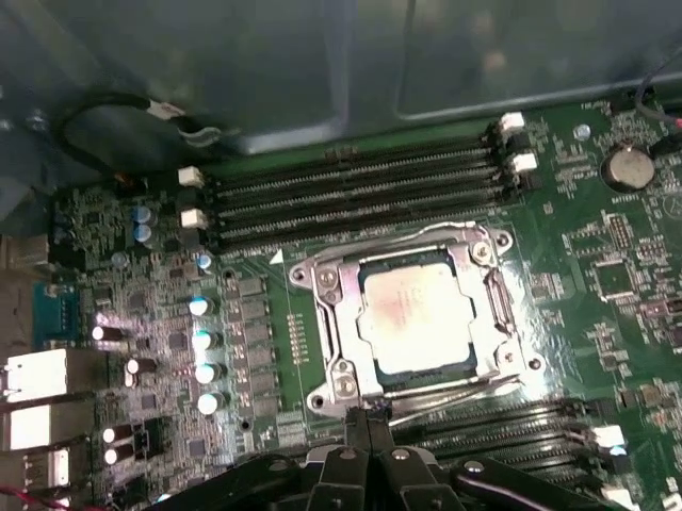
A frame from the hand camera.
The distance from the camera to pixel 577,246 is 19.4 cm.
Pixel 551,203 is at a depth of 19.9 cm.
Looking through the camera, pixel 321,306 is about 18.7 cm away.
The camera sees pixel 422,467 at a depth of 10.0 cm.
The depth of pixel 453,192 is 19.9 cm.
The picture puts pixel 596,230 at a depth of 19.5 cm.
